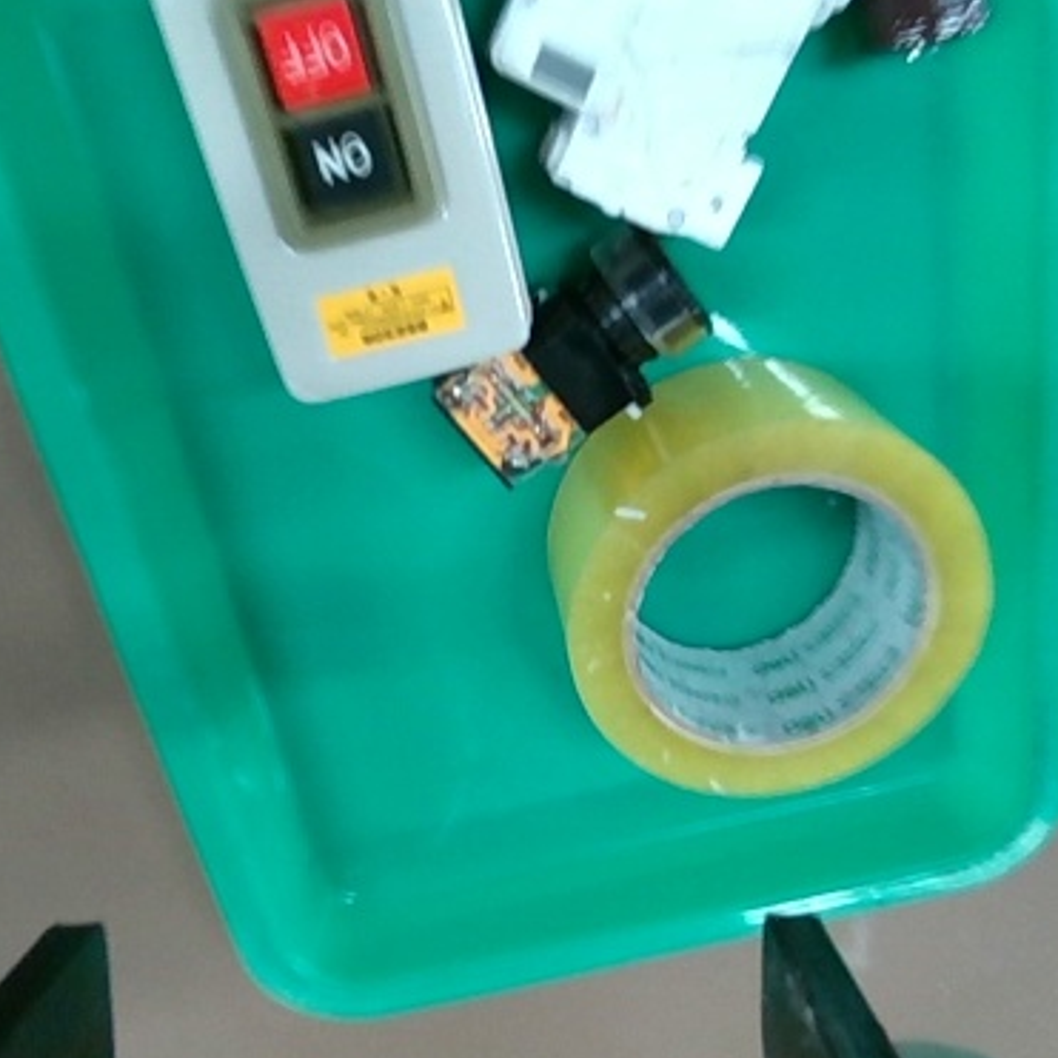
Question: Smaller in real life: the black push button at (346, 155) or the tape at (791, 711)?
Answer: the black push button

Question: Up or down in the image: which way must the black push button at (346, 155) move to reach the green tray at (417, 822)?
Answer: down

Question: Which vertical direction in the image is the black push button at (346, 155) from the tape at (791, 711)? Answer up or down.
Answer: up

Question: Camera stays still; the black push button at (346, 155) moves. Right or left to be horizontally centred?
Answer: right

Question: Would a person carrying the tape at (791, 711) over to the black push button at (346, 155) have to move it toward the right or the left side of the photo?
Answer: left

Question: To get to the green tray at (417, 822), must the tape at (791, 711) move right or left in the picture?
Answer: left

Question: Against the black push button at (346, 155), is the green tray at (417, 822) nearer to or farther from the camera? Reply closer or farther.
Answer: farther

